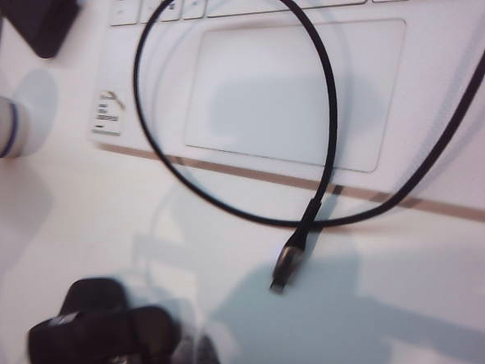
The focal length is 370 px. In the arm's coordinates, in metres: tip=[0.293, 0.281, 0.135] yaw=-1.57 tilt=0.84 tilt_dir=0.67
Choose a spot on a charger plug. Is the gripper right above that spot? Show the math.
Charger plug: pixel (288, 263)
Spot straight below the gripper: (330, 288)
Error right in the image: about -0.017 m
Error up in the image: about 0.012 m
Image right, in the arm's axes = (cos(yaw), sin(yaw)) = (cos(-1.57), sin(-1.57)) = (0.001, -1.000)
Image up, in the arm's axes = (-sin(yaw), cos(yaw)) = (1.000, 0.001)
Move = error right * image right + error up * image up = -0.017 * (0.001, -1.000) + 0.012 * (1.000, 0.001) = (0.012, 0.017) m
New position = tip + move = (0.293, 0.281) + (0.012, 0.017) = (0.305, 0.298) m
Distance to move = sqrt(0.012^2 + 0.017^2) = 0.021 m
Lined up (within 0.02 m)? 0.021 >= 0.02, so no
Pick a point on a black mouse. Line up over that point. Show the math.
Black mouse: pixel (103, 344)
Spot straight below the gripper: (330, 288)
Error right in the image: about -0.117 m
Error up in the image: about -0.039 m
Image right, in the arm's axes = (cos(yaw), sin(yaw)) = (cos(-1.57), sin(-1.57)) = (0.001, -1.000)
Image up, in the arm's axes = (-sin(yaw), cos(yaw)) = (1.000, 0.001)
Move = error right * image right + error up * image up = -0.117 * (0.001, -1.000) + (-0.039) * (1.000, 0.001) = (-0.039, 0.117) m
New position = tip + move = (0.293, 0.281) + (-0.039, 0.117) = (0.254, 0.398) m
Distance to move = sqrt((-0.039)^2 + 0.117^2) = 0.123 m
Already lined up (within 0.02 m)? 0.123 >= 0.02, so no
